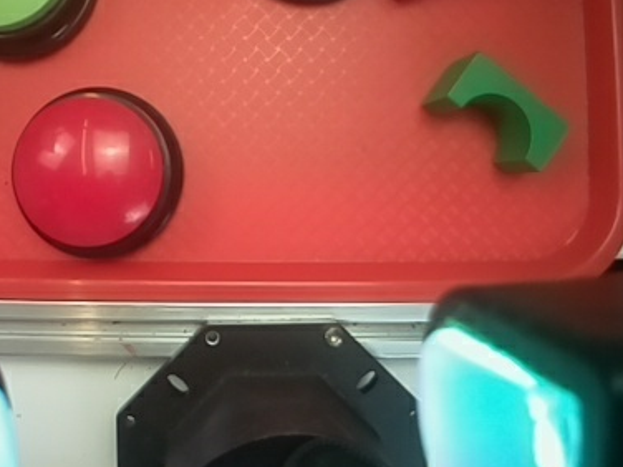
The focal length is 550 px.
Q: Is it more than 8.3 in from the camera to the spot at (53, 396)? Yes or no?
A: yes
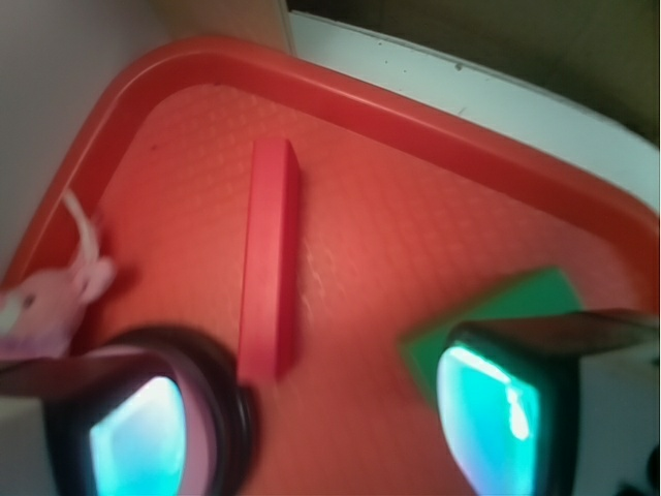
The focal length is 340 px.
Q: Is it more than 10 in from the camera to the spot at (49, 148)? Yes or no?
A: no
